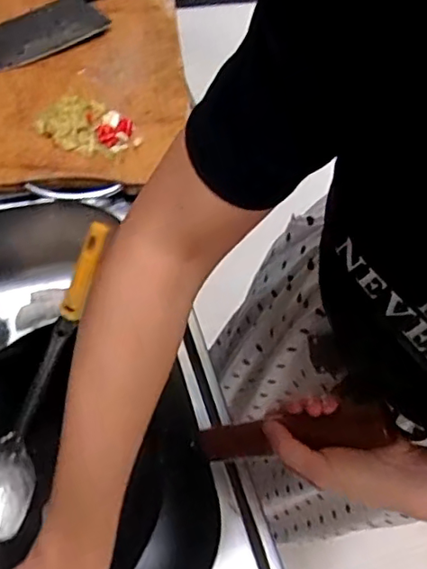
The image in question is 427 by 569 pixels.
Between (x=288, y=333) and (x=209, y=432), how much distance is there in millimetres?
176

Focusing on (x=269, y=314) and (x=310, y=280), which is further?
(x=269, y=314)

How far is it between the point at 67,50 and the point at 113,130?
0.165m

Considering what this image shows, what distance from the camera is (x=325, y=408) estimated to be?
420mm

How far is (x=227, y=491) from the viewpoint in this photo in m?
0.540

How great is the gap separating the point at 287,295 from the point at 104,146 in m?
0.274

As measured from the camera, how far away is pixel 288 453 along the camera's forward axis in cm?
42.0

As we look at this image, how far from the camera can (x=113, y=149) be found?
0.660 meters

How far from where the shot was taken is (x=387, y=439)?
41.3cm

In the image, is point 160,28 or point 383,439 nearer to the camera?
point 383,439

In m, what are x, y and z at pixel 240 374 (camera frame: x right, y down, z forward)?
(0.034, 0.120, 0.760)

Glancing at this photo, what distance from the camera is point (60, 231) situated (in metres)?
0.714

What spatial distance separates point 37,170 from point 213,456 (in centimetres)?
37.6

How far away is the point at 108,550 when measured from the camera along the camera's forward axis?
0.360m

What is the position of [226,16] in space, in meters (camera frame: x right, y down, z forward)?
(0.044, -0.939, 1.991)

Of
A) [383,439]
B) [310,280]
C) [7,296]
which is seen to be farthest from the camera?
[7,296]

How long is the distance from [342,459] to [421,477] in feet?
0.171

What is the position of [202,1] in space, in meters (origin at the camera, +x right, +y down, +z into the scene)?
(-0.040, -0.971, 1.941)

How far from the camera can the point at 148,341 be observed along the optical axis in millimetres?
366

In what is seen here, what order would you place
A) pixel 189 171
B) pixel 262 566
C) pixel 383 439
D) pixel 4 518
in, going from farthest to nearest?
pixel 4 518 > pixel 262 566 > pixel 383 439 > pixel 189 171

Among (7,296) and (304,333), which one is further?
(7,296)

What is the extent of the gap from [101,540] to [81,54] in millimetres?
611

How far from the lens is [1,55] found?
0.713 meters
